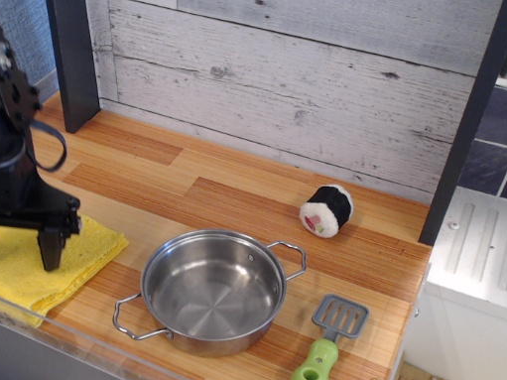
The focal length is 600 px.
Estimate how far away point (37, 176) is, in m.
0.424
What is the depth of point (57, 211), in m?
0.408
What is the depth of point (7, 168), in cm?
36.9
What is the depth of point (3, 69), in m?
0.318
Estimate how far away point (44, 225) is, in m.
0.419
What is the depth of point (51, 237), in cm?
41.8
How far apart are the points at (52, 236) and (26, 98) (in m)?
0.100
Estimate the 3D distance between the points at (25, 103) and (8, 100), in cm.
2.8
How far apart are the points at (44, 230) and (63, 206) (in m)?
0.024
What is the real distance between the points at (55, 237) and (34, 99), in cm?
9.5
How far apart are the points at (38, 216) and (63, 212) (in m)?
0.018
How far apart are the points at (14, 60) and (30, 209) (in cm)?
10.8
